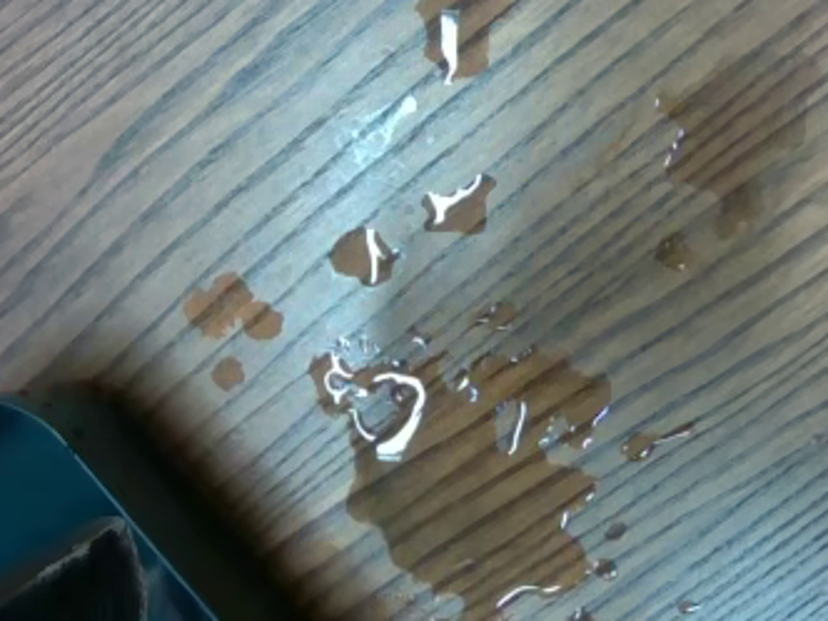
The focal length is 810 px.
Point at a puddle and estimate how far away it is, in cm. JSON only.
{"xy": [218, 308], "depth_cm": 22.8}
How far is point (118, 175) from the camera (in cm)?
22.4
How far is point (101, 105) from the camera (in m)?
0.221
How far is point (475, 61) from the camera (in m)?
0.221
